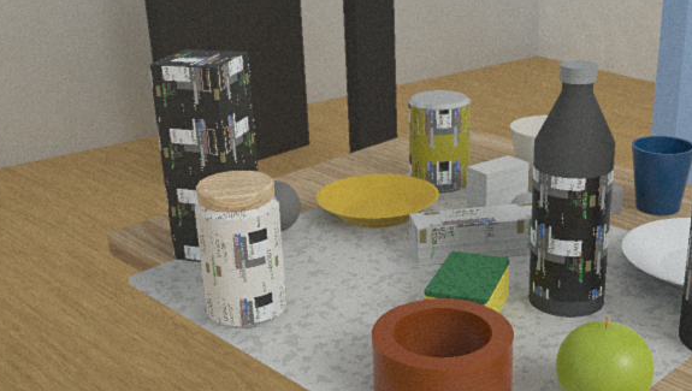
<question>How far apart, point to point, are the cup seen at [661, 172] and pixel [603, 256]?</question>
<answer>They're about 236 millimeters apart.</answer>
<question>How far apart, point to point, are the plate seen at [377, 199] and pixel [687, 342]?</question>
<answer>They're about 433 millimeters apart.</answer>
<question>How far apart, point to point, are the jar seen at [241, 248] and pixel [670, 202]?</question>
<answer>They're about 501 millimeters apart.</answer>
<question>How far apart, point to point, are pixel [367, 193] and pixel [217, 208]?</question>
<answer>They're about 346 millimeters apart.</answer>
<question>How far apart, point to point, are pixel [556, 333] and pixel [662, 129]?</question>
<answer>They're about 1660 millimeters apart.</answer>
<question>Quick one: the cup seen at [661, 172] nearer the lens than the jar seen at [241, 248]? True or false?</question>
<answer>false</answer>
